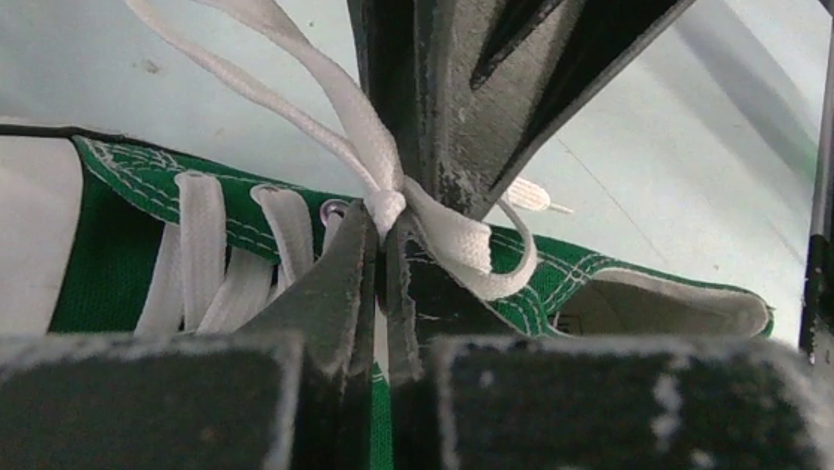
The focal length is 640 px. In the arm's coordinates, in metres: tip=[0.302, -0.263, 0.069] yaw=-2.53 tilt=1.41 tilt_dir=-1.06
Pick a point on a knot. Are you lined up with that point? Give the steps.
Knot: pixel (387, 202)
Where the gripper would land if it went straight down: (384, 217)
Error right in the picture ≈ -0.009 m
Error up in the picture ≈ -0.004 m
Picture right, in the arm's axes = (cos(yaw), sin(yaw)) = (cos(-2.53), sin(-2.53)) = (-0.819, -0.574)
Picture up, in the arm's axes = (-sin(yaw), cos(yaw)) = (0.574, -0.819)
Move = error right × picture right + error up × picture up = -0.009 × (-0.819, -0.574) + (-0.004) × (0.574, -0.819) = (0.005, 0.008) m
Goal = tip + move = (0.302, -0.263) + (0.005, 0.008) = (0.307, -0.255) m
Length of the move = √(0.005² + 0.008²) = 0.009 m
Lined up (within 0.02 m)? 0.009 < 0.02, so yes
